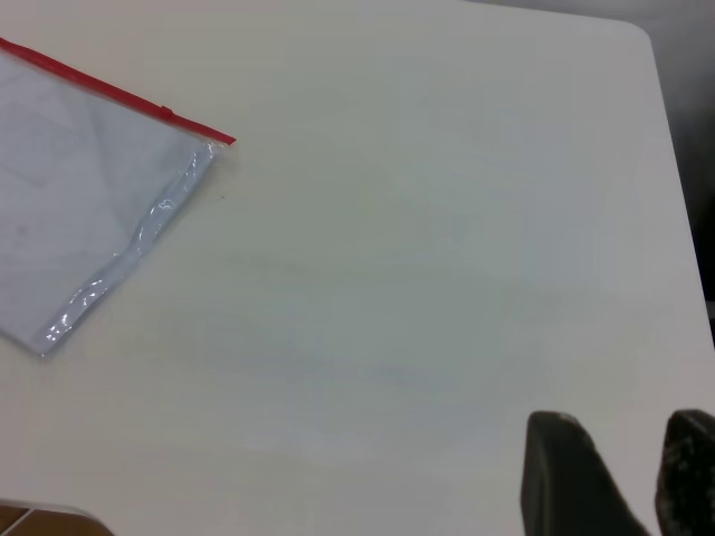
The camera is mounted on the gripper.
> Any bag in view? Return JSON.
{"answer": true}
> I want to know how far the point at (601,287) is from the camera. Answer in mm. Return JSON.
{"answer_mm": 548}
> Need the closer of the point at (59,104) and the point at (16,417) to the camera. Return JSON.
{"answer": "point at (16,417)"}
